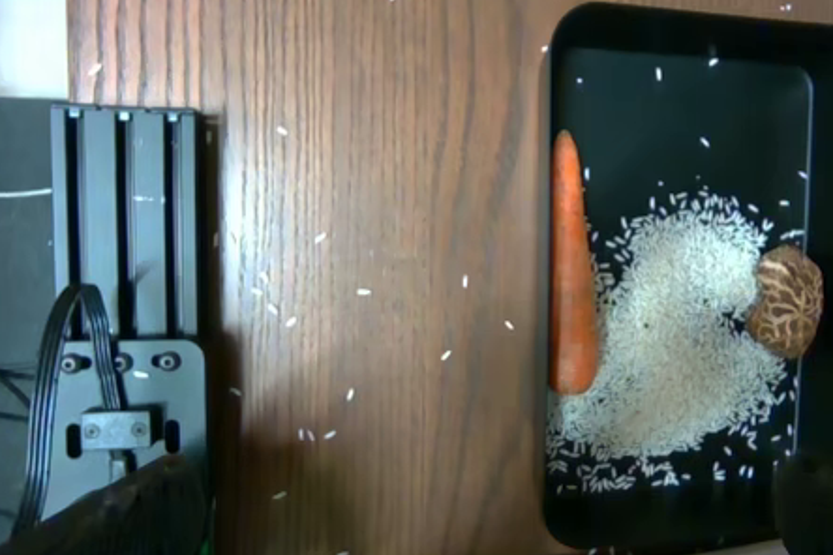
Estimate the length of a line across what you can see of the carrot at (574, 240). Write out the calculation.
True size ~ 12.6 cm
Edge pixels: (573, 392), (576, 149)
Apparent size = sqrt((576 - 573)**2 + (392 - 149)**2) = 243 px
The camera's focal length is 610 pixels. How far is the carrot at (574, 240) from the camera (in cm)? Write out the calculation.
Depth = focal length * true size / apparent size = 610 * 12.6 / 243 = 31.6 cm
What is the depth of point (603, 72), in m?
0.327
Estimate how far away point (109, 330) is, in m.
0.266
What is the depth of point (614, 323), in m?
0.339
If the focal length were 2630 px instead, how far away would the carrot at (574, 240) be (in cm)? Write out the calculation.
Depth = focal length * true size / apparent size = 2630 * 12.6 / 243 = 136.4 cm
